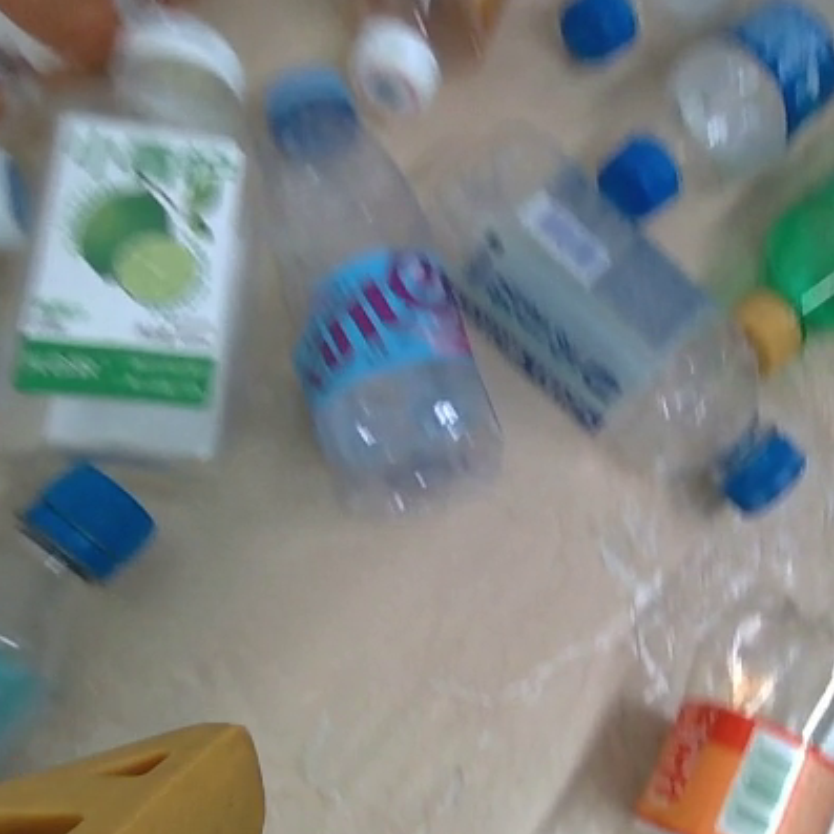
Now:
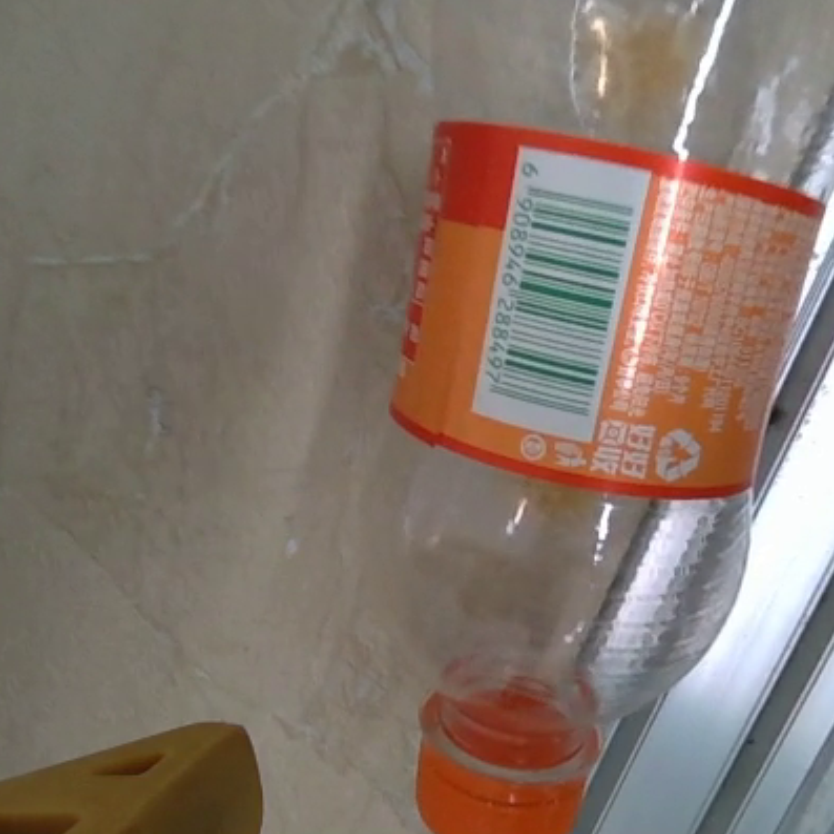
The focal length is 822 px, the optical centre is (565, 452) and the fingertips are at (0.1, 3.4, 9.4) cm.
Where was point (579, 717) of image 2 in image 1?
out of view
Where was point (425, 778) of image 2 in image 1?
out of view
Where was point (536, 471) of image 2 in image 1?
out of view
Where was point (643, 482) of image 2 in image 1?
out of view
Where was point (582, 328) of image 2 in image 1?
[766, 806]
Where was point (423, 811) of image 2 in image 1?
out of view
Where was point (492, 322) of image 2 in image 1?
[730, 792]
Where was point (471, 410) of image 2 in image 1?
[714, 830]
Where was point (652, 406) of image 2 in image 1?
out of view
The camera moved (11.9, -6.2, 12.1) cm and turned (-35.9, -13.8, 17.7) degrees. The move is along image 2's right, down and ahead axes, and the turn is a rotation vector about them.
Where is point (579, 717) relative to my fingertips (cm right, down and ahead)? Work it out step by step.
Same point in image 1: out of view, so can't triangulate
Estimated depth ≈ 14.8 cm
Right of the camera = (x − centre x) × depth ÷ focal length = (579 − 565) × 14.8 ÷ 822 = 0.3 cm
Down from the camera = (y − centre y) × depth ÷ focal length = (717 − 452) × 14.8 ÷ 822 = 4.8 cm
From the fingertips = (right, down, depth) − fingertips = (0.3, 4.8, 14.8) − (0.1, 3.4, 9.4) = (0.2, 1.4, 5.4) cm
Between the fingers? no
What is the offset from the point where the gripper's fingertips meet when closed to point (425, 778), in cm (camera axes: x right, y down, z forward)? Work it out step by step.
Same point in image 1: out of view, so can't triangulate
Estimated depth ≈ 13.9 cm
Right of the camera = (x − centre x) × depth ÷ focal length = (425 − 565) × 13.9 ÷ 822 = -2.4 cm
Down from the camera = (y − centre y) × depth ÷ focal length = (778 − 452) × 13.9 ÷ 822 = 5.5 cm
From the fingertips = (right, down, depth) − fingertips = (-2.4, 5.5, 13.9) − (0.1, 3.4, 9.4) = (-2.5, 2.1, 4.5) cm
Between the fingers? no
